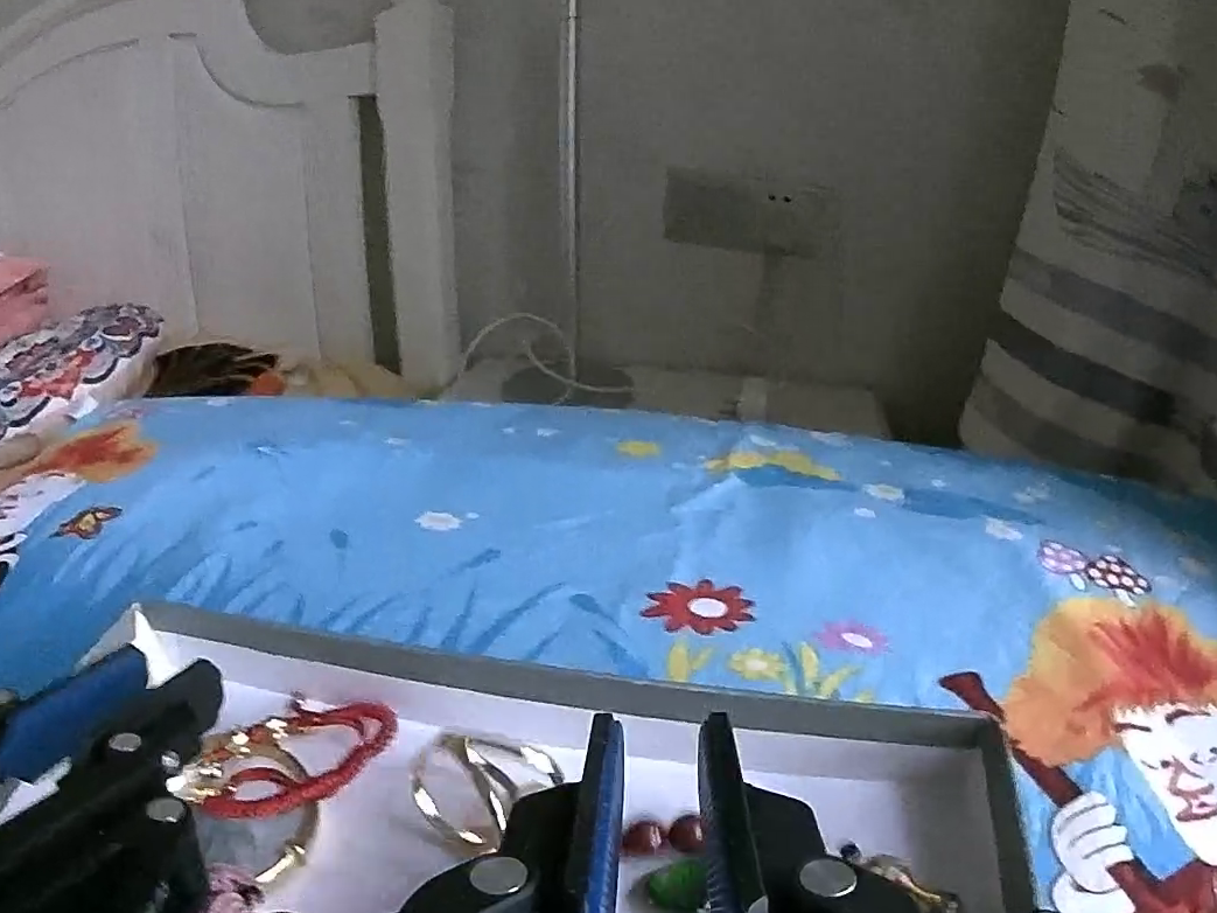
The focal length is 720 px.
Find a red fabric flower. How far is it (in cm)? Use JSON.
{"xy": [705, 606], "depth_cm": 27.7}
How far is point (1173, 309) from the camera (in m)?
0.431
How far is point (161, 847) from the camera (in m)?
0.083
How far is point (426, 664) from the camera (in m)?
0.207
